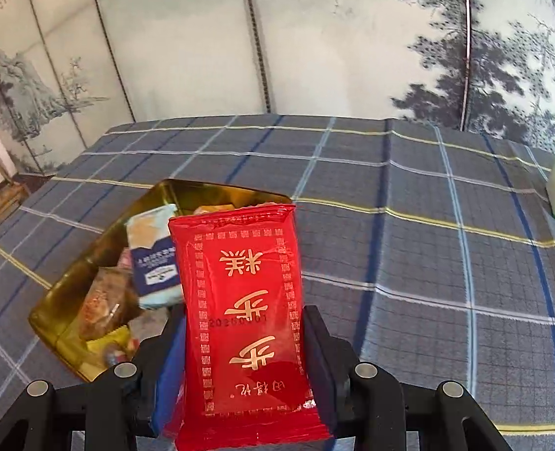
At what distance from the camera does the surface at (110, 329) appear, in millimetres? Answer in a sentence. Along the camera's viewing axis, the surface at (110, 329) is 232mm out.
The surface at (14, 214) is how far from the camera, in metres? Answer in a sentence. The estimated depth of the surface at (14, 214) from the camera is 0.462m.
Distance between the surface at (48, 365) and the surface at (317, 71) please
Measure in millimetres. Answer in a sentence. distance from the surface at (48, 365) to the surface at (317, 71) is roughly 748mm
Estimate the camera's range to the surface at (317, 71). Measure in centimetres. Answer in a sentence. The estimated depth of the surface at (317, 71) from the camera is 65.6cm.
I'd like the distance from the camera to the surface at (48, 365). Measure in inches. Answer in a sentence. The surface at (48, 365) has a depth from the camera of 8.4in.
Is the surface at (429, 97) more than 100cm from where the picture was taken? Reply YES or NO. NO.
